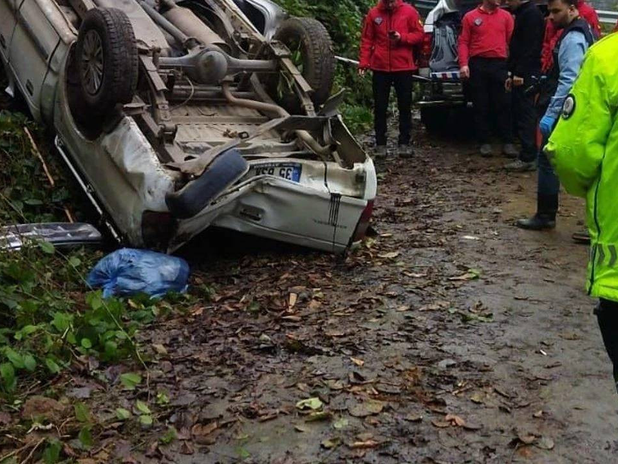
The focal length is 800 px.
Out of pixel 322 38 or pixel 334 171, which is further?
pixel 322 38

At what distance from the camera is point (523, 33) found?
27.3 ft

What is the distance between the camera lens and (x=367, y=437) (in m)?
3.23

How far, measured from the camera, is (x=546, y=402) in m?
3.54

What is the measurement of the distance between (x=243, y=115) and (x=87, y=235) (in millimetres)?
1551

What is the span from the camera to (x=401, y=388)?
11.9 feet

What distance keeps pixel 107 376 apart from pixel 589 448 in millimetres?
2137

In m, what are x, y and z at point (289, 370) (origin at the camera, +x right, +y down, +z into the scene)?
(-0.09, 0.66, 3.83)

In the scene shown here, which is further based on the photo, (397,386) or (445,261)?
(445,261)

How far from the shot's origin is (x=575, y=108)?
2.30 metres

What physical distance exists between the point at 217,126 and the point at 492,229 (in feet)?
7.68

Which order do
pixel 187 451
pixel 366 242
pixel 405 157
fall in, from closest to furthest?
pixel 187 451, pixel 366 242, pixel 405 157

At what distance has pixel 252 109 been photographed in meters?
6.12

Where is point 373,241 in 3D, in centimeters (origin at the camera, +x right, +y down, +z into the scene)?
(48, 7, 600)

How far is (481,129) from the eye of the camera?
9044 mm

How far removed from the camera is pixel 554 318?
4.54m

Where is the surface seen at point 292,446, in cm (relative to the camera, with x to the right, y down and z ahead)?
(-7, 85, 318)

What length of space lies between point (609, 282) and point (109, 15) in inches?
153

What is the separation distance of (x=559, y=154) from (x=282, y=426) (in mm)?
1644

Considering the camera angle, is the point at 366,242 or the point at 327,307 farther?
the point at 366,242

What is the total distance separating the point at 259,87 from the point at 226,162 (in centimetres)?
180

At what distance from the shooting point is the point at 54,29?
19.2ft

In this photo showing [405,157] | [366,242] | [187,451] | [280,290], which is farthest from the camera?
[405,157]
